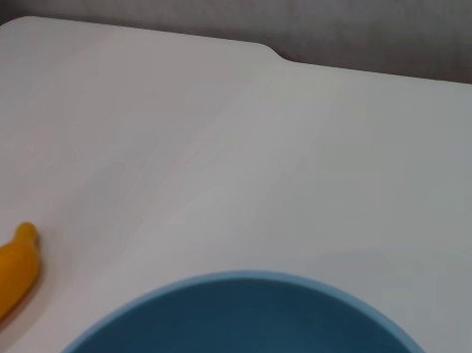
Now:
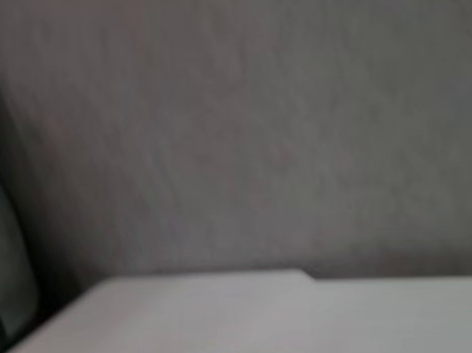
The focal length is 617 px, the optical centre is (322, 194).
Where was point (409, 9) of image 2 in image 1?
out of view
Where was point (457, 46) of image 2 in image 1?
out of view
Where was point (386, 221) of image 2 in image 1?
out of view
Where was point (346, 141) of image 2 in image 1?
out of view
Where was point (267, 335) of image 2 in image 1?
[225, 118]
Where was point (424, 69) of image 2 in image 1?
out of view
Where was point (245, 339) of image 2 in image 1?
[198, 119]
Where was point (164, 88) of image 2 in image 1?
out of view
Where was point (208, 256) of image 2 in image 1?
[152, 8]
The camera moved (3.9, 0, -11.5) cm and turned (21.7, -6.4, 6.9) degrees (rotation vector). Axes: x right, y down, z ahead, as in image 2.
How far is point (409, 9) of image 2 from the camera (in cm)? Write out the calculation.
In image 1: out of view, so can't triangulate
Depth by eye ≈ 51.3 cm
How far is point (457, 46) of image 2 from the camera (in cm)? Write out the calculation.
In image 1: out of view, so can't triangulate
Depth by eye ≈ 51.5 cm
